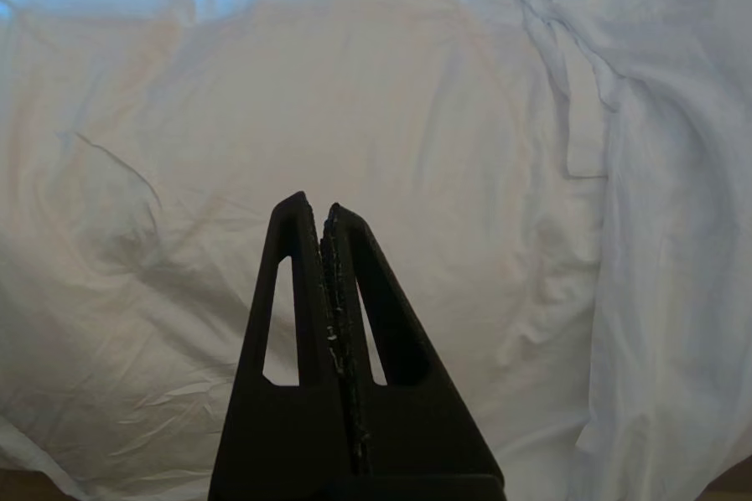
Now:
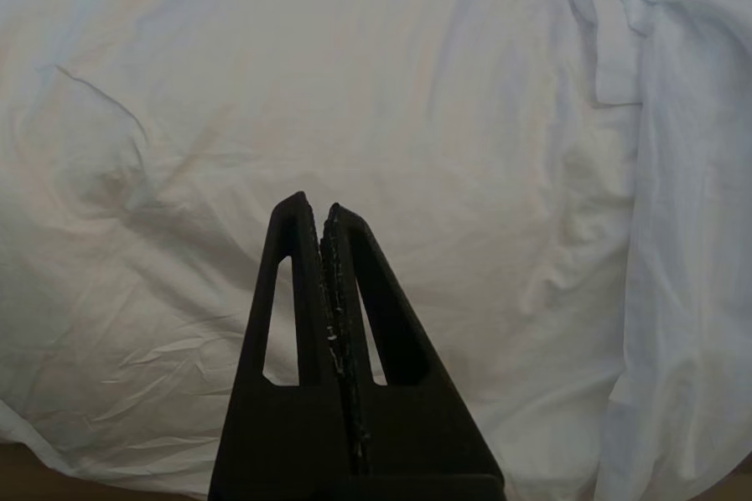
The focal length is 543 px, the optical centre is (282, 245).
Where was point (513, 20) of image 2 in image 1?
[495, 91]
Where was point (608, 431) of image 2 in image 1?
[574, 474]
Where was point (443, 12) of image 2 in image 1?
[432, 80]
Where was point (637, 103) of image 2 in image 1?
[603, 176]
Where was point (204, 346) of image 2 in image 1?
[212, 390]
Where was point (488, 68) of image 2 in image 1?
[471, 138]
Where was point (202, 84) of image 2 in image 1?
[210, 151]
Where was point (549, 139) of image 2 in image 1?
[524, 208]
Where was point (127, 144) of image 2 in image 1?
[142, 208]
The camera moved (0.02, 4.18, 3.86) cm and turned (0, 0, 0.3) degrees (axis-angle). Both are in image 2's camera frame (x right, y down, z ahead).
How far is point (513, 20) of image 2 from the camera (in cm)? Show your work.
Same point in image 1: (495, 91)
Lens distortion: small
With the camera's turn undone = (495, 91) rotated by (0, 0, -0.3) degrees = (494, 90)
Shift in y = 90 - 20 = 70 px
Pixels from centre = 90 - 245 = -155 px
Depth = (focal length · move down - pixels from centre · move ahead) / shift = (543 · 4.18 - (-155) · 3.86) / 70 = (2269.74 - (-598.3)) / 70 = 2868.04 / 70 = 41.0 cm
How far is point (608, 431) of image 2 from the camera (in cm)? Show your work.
Same point in image 1: (574, 474)
Lens distortion: small
With the camera's turn undone = (574, 474) rotated by (0, 0, -0.3) degrees = (575, 472)
Shift in y = 472 - 431 = 41 px
Pixels from centre = 472 - 245 = 227 px
Depth = (focal length · move down - pixels from centre · move ahead) / shift = (543 · 4.18 - 227 · 3.86) / 41 = (2269.74 - 876.22) / 41 = 1393.52 / 41 = 34.0 cm
